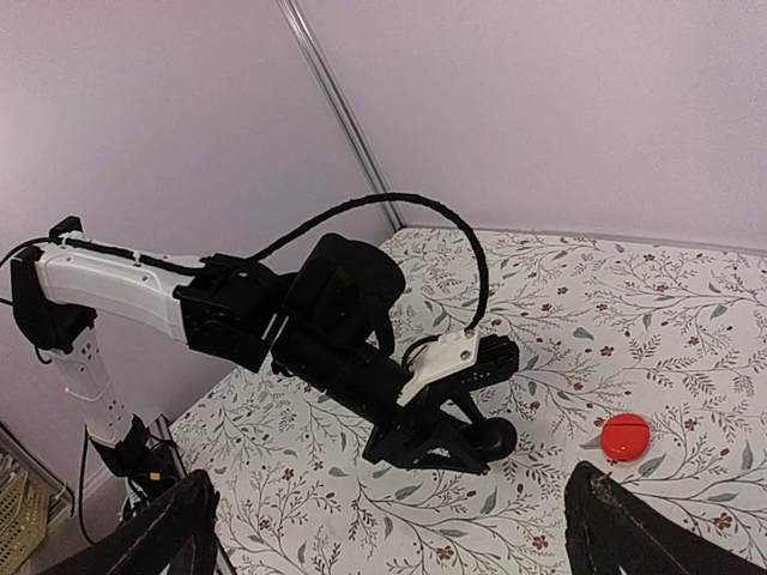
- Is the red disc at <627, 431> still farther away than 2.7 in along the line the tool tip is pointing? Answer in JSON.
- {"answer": true}
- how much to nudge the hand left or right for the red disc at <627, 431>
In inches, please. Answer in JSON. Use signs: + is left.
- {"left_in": -8.8}
